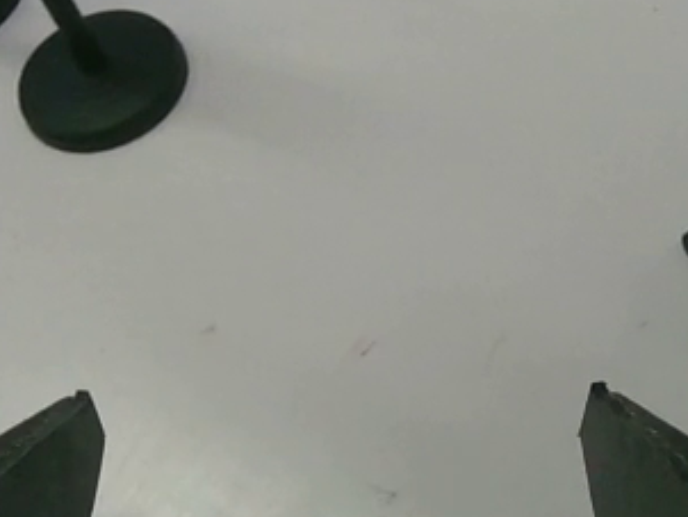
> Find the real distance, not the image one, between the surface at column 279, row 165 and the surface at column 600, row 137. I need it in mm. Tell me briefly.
Roughly 184 mm.
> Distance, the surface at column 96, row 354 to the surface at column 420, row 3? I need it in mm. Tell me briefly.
Straight line: 297 mm.
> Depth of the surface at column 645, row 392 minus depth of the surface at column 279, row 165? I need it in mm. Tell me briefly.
-112 mm.
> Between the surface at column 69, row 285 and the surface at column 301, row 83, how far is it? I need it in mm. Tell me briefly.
Approximately 186 mm.
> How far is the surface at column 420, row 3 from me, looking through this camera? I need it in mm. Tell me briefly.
Close to 579 mm.
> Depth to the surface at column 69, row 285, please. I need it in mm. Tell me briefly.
510 mm.
